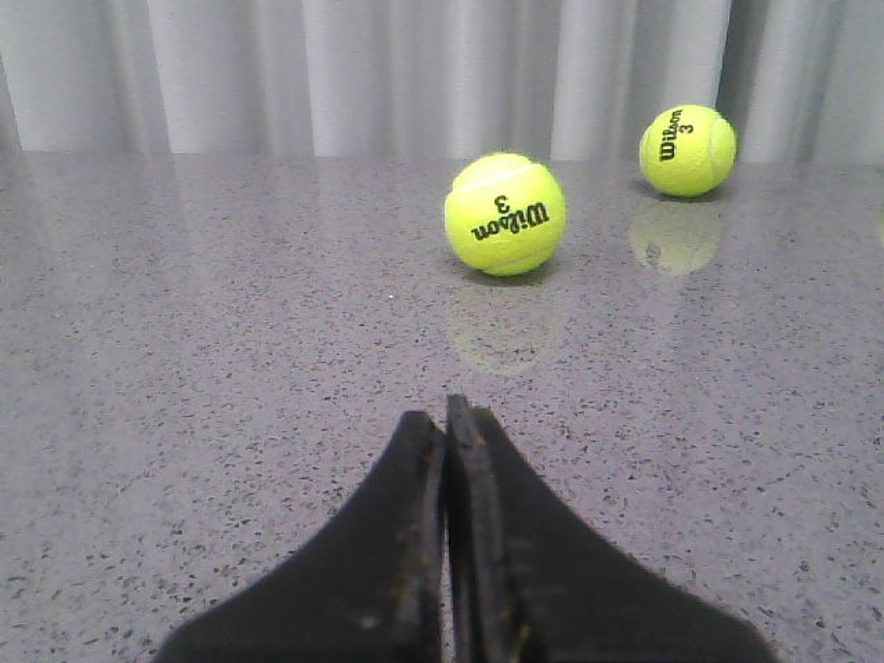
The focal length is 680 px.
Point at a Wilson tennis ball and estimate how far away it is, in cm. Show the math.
Position in the image: (504, 203)
Opposite edges: (505, 154), (505, 275)
Apparent span = 275 - 154 = 121 px
Actual span: about 6.6 cm
Distance = focal length * actual span / apparent span = 680 * 6.6 / 121 = 37.1 cm
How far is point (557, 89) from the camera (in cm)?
62.1
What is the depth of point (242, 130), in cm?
66.3
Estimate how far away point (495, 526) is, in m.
0.080
